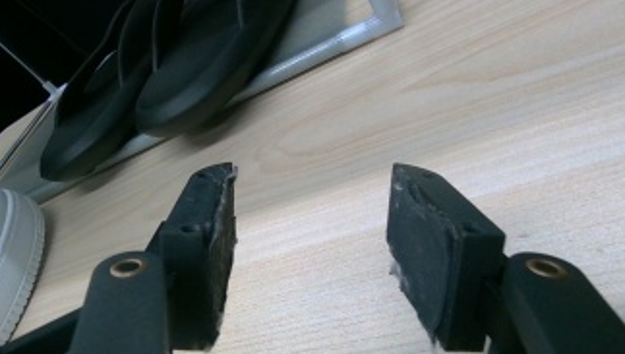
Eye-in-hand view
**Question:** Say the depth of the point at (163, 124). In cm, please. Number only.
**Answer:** 23.5

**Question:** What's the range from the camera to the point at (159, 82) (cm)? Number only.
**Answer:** 26.6

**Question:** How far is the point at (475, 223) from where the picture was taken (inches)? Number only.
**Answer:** 2.9

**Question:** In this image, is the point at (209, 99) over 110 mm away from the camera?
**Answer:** yes

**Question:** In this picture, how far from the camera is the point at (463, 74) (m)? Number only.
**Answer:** 0.181

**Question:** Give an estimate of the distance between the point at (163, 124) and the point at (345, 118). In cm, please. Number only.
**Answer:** 10.6

